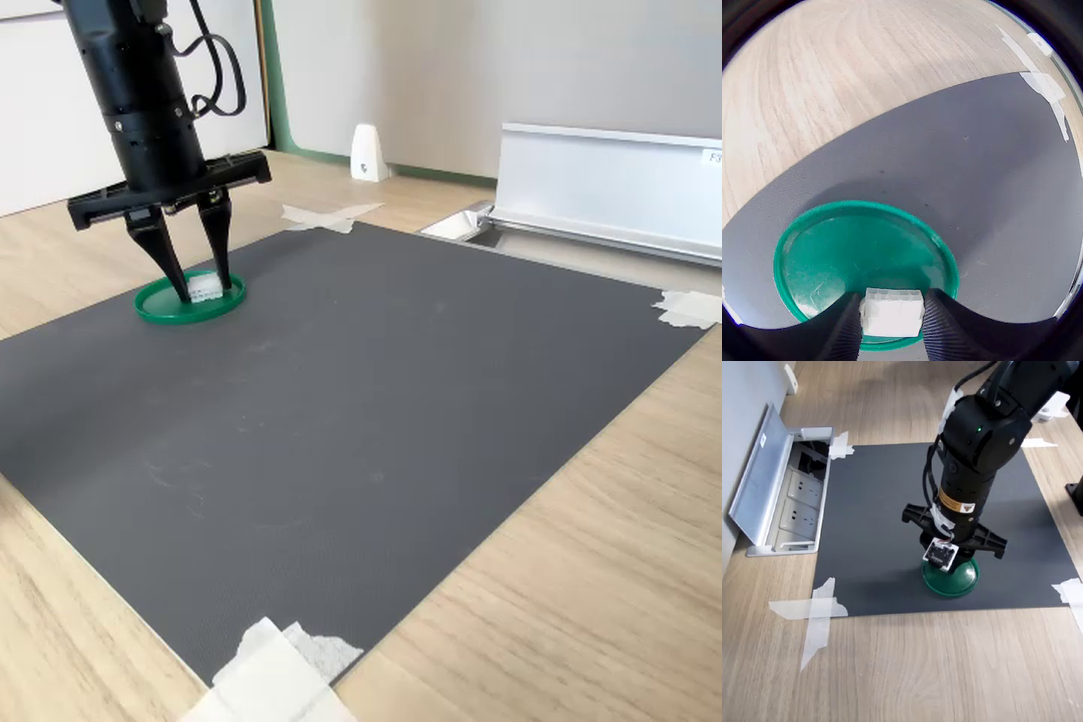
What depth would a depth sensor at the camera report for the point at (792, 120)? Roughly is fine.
approx. 105mm
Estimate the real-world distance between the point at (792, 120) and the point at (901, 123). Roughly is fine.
approx. 66mm
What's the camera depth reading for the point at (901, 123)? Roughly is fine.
approx. 111mm
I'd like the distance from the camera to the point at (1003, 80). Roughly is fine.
approx. 127mm
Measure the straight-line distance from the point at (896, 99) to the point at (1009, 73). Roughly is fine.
approx. 109mm
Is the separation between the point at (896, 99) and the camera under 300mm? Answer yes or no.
yes
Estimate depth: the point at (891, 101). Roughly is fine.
approx. 115mm
